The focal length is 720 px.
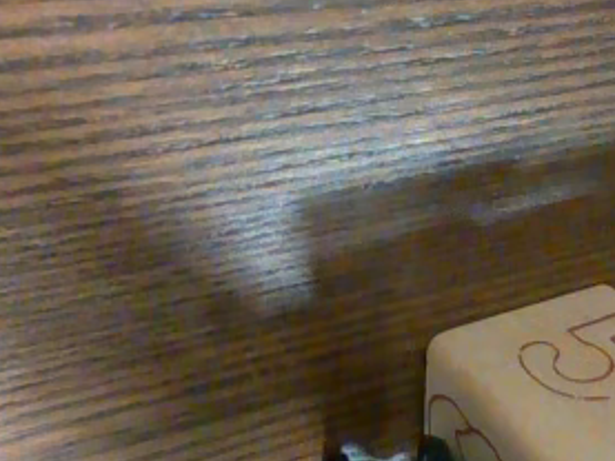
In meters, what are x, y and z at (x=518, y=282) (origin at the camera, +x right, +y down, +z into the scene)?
(0.028, 0.007, 0.092)

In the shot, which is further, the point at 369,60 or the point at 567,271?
the point at 567,271

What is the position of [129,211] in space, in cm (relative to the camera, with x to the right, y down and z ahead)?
(-1.7, -0.2, 7.0)

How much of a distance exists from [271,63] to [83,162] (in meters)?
0.020

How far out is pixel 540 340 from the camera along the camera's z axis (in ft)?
0.284

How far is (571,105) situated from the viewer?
84 millimetres

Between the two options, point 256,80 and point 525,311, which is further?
point 525,311

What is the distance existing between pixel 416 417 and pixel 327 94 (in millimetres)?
47

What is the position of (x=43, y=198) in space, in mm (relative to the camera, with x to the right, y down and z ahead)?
(-24, -3, 67)

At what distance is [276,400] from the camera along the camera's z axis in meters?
0.086

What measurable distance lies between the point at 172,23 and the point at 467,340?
0.165ft

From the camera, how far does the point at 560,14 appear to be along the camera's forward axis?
0.078m

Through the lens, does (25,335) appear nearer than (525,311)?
Yes

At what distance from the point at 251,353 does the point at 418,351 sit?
0.073 feet

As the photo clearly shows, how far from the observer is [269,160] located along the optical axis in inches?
2.88

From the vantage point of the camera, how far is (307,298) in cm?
8.1

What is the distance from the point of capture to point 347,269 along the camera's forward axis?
8.2cm

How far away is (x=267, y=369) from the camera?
8.4 centimetres

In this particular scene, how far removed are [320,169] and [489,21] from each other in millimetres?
24

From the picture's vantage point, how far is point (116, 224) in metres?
0.070
